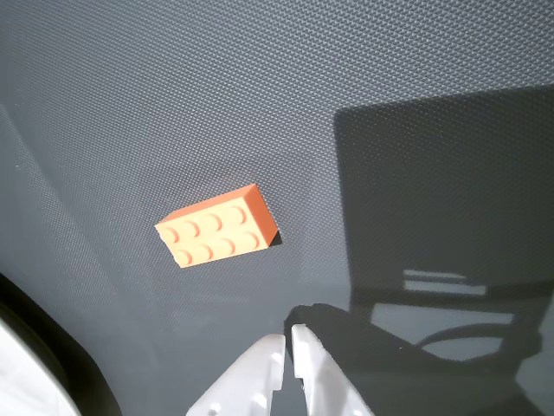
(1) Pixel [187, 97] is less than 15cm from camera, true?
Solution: Yes
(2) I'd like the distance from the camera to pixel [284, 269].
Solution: Looking through the camera, pixel [284, 269] is about 9.7cm away.
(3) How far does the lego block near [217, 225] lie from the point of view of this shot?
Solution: The lego block near [217, 225] has a depth from the camera of 8.4cm.
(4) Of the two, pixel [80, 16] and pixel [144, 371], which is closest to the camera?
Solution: Of pixel [144, 371] and pixel [80, 16], the one nearer the lens is pixel [80, 16].
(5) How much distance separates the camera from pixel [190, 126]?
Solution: Relative to the camera, pixel [190, 126] sits at a depth of 8.7cm.
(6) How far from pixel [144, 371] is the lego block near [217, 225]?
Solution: A straight line from the lego block near [217, 225] to pixel [144, 371] would be 11.5cm long.
